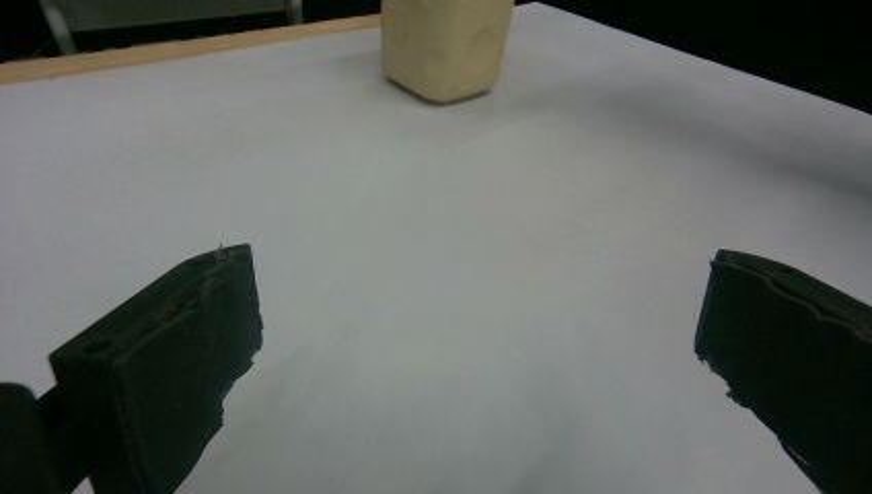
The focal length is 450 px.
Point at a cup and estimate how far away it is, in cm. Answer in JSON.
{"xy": [447, 48], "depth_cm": 32.4}
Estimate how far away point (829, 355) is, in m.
0.063
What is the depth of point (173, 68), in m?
0.357
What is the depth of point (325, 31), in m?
0.532
